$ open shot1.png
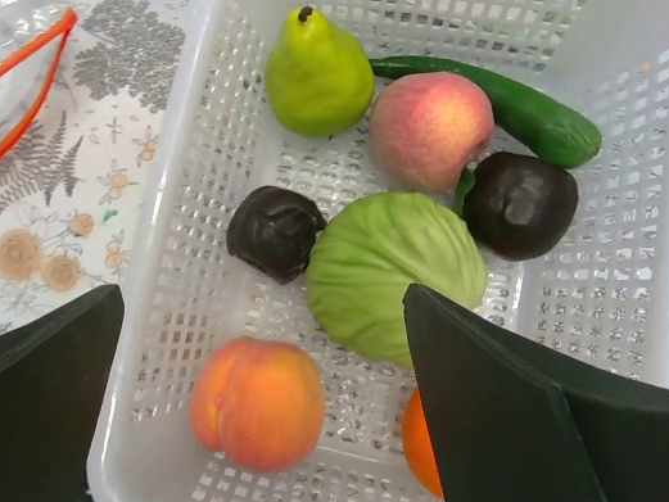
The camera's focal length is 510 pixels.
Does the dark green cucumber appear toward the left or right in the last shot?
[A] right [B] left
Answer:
A
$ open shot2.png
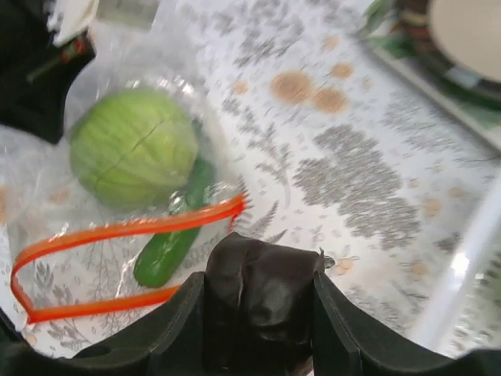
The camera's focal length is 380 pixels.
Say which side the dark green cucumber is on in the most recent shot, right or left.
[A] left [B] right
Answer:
A
